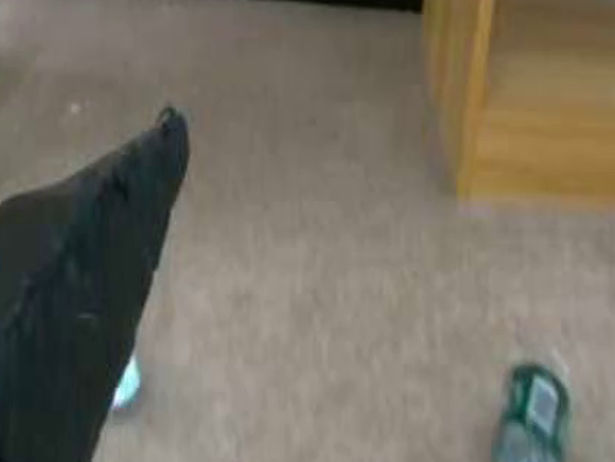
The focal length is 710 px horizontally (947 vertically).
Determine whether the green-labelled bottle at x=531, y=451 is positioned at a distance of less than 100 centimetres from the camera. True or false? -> True.
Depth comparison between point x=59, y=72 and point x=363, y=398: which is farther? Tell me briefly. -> point x=59, y=72
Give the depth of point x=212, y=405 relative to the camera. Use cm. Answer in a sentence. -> It's 61.0 centimetres away.
